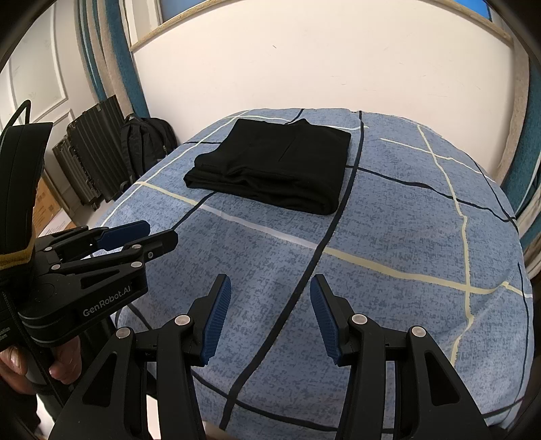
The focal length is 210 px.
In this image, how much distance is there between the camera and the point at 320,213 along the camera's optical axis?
220 mm

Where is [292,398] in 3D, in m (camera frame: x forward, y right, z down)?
(0.109, 0.017, 0.119)

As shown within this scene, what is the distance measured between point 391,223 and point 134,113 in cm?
133.5

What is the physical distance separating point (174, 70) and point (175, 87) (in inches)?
3.65

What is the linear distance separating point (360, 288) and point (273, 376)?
0.101m

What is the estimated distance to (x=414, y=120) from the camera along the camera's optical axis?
464 millimetres

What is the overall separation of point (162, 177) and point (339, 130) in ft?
1.052

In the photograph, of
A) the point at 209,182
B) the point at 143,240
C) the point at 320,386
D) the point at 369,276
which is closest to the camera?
the point at 320,386

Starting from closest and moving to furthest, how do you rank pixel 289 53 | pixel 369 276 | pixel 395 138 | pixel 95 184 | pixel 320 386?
pixel 320 386
pixel 369 276
pixel 395 138
pixel 289 53
pixel 95 184

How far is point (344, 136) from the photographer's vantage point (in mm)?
304

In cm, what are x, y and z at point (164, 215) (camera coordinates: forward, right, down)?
(25.6, -14.0, -1.6)

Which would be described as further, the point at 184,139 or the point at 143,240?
the point at 184,139

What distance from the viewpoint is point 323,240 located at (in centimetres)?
19.9

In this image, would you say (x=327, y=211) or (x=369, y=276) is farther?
(x=327, y=211)

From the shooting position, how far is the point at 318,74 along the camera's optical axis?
1.700 ft

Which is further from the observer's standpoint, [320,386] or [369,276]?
[369,276]

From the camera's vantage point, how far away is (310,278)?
17.6cm

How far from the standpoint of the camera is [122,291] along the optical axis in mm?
83

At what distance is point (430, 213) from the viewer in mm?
201

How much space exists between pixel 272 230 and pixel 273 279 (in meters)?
0.055

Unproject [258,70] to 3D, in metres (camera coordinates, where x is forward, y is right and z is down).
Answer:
(0.592, -0.037, -0.556)

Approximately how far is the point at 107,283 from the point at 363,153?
1.174 ft

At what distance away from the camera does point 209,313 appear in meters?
0.081
